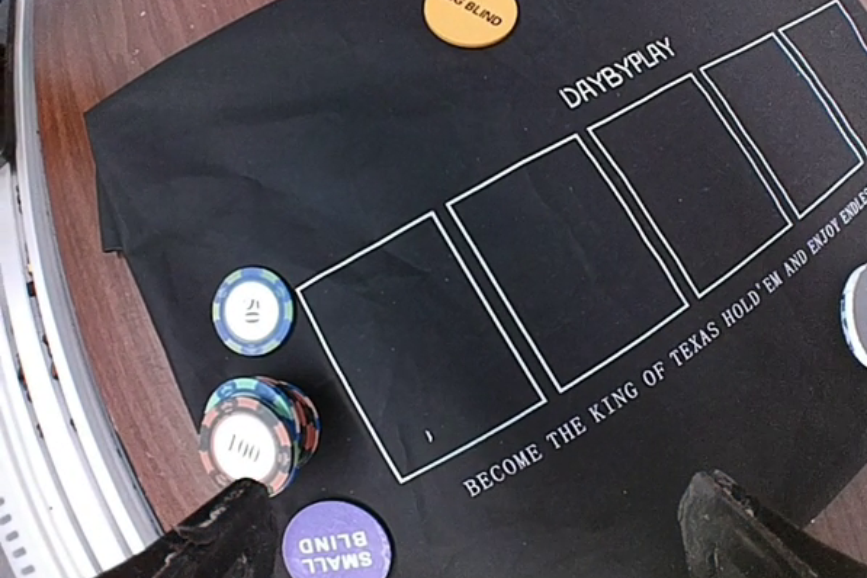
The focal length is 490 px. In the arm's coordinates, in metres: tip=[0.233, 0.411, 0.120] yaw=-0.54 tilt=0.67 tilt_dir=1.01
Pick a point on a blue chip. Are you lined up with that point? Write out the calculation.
Blue chip: pixel (253, 302)
Going straight down, the gripper lands at: (474, 445)
Gap right in the image ~ -0.097 m
Gap up in the image ~ 0.060 m
Image right, in the arm's axes = (cos(yaw), sin(yaw)) = (cos(-0.54), sin(-0.54)) = (0.858, -0.514)
Image up, in the arm's axes = (-sin(yaw), cos(yaw)) = (0.514, 0.858)
Move = gap right * image right + gap up * image up = -0.097 * (0.858, -0.514) + 0.060 * (0.514, 0.858) = (-0.052, 0.101) m
Target = tip + move = (0.233, 0.411) + (-0.052, 0.101) = (0.181, 0.512) m
Length of the move = sqrt((-0.052)**2 + 0.101**2) = 0.114 m
Lined up (within 0.02 m)? 0.114 >= 0.02, so no
